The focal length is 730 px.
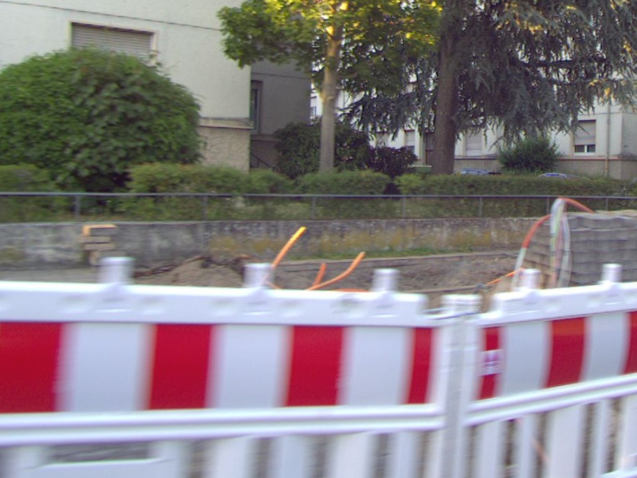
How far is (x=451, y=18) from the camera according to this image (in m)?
15.8

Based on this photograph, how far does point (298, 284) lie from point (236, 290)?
2.17 meters

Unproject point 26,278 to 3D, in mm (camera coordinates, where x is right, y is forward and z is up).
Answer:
(-2767, 7561, -337)

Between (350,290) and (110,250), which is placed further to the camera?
(350,290)

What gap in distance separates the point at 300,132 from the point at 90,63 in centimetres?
823

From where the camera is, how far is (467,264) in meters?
10.3

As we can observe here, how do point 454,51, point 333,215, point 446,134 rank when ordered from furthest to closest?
point 446,134
point 454,51
point 333,215

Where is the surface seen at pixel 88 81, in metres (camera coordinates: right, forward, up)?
(-3.05, 10.20, 2.06)

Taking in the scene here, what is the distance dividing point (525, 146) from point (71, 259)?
93.0 ft

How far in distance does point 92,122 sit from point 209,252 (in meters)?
3.05

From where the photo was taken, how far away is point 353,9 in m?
11.6

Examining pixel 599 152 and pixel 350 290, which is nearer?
pixel 350 290

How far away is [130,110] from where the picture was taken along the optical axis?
33.8ft

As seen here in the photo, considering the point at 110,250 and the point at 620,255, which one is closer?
the point at 620,255

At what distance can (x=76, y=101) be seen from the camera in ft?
33.6

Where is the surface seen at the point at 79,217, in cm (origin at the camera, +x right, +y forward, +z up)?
(-265, 869, 26)

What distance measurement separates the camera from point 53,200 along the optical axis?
936 centimetres

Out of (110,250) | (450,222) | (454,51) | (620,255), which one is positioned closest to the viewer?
(620,255)

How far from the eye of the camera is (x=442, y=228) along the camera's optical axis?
10968mm

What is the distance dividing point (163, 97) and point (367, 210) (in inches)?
130

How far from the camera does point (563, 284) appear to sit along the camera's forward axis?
577cm

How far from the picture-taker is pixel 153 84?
10.6 m

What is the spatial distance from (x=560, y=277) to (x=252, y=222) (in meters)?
4.83
